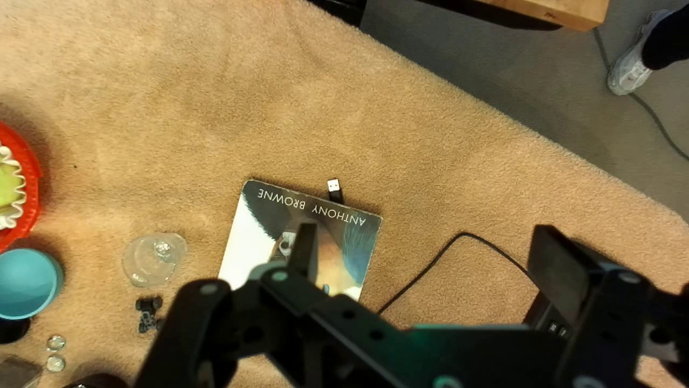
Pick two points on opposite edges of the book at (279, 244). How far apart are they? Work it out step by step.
Actual span ≈ 16.0 cm
Opposite edges: (230, 230), (367, 269)
Apparent span = √((367 - 230)² + (269 - 230)²) = 142 px
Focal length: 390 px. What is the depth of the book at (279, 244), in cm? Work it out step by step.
Distance from the camera = focal length × actual span / apparent span = 390 × 16.0 / 142 = 43.9 cm
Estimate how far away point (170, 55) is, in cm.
43.2
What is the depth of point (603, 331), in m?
0.09
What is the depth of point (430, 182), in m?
0.47
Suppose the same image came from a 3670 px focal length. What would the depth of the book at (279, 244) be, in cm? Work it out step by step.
Distance from the camera = focal length × actual span / apparent span = 3670 × 16.0 / 142 = 413.5 cm
